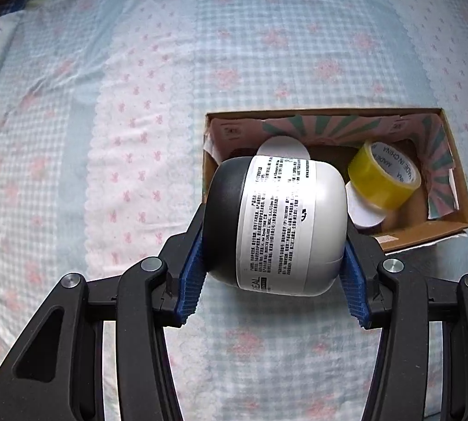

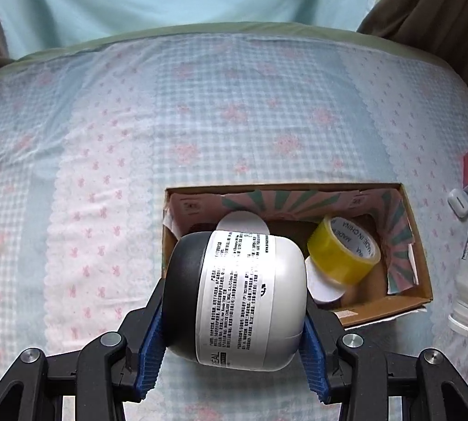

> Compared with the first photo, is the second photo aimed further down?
no
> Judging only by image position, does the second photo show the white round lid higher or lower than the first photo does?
lower
